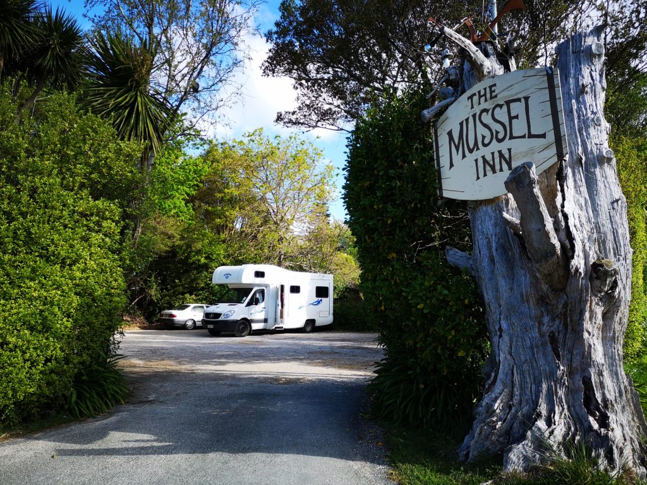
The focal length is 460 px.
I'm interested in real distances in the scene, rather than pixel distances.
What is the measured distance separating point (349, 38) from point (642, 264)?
7.15 m

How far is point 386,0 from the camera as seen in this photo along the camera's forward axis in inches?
365

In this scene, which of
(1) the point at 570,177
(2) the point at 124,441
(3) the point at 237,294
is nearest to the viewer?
(1) the point at 570,177

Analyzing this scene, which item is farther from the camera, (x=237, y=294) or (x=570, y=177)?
(x=237, y=294)

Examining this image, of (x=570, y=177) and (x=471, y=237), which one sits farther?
(x=471, y=237)

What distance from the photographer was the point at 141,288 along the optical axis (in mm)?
23812

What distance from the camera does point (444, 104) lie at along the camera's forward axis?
5.34 meters

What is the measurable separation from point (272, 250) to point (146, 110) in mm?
14467

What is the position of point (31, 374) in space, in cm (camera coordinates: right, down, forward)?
(-341, 154, 534)

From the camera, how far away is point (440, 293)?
469cm

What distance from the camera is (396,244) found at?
538 centimetres

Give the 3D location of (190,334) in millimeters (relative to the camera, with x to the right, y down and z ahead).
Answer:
(-5623, 3887, 19375)

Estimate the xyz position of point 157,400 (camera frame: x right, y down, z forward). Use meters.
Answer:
(-2.54, 2.42, 7.02)

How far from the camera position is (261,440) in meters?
5.12

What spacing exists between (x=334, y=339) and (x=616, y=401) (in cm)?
1454

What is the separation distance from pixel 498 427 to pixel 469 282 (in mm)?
1423

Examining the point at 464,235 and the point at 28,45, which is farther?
the point at 28,45

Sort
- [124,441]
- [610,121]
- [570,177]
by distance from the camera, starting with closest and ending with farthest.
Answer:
[570,177] < [124,441] < [610,121]

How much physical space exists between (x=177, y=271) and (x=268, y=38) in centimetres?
1595

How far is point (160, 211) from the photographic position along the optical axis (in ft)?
72.1

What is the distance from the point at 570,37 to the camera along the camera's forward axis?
429 cm

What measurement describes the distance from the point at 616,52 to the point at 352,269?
18423 mm

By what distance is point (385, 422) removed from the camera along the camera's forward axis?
18.9ft
